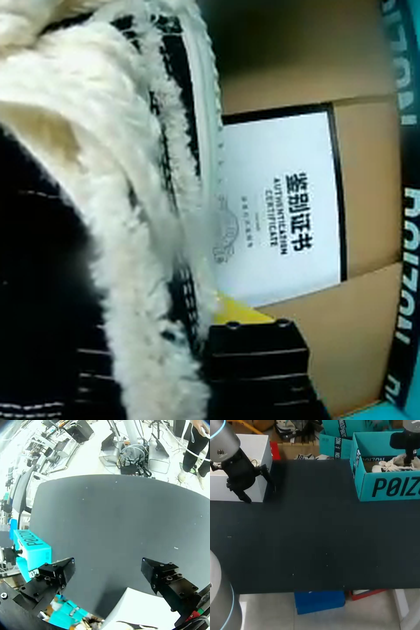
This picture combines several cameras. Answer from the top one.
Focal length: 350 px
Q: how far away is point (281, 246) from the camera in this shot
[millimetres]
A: About 206 millimetres.
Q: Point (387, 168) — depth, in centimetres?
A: About 20.4 centimetres.
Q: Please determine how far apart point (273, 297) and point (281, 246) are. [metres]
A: About 0.034 metres.
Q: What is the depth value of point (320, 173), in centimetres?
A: About 20.0 centimetres.
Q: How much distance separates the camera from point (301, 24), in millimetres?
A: About 180 millimetres.
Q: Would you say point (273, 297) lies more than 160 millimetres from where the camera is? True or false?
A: True.
